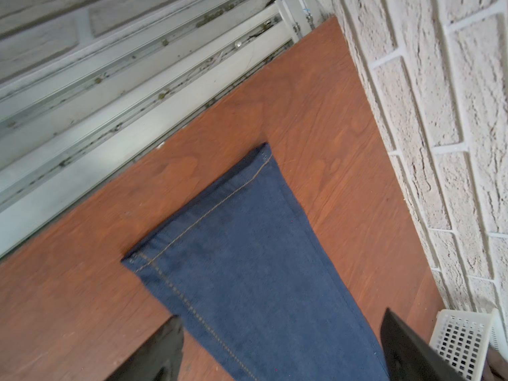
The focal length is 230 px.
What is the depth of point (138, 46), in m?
0.221
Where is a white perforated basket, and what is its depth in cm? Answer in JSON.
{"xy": [466, 331], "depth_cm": 49.9}
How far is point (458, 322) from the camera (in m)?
0.522
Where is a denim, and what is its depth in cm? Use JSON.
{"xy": [234, 264], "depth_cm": 23.0}
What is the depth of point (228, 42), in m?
0.245
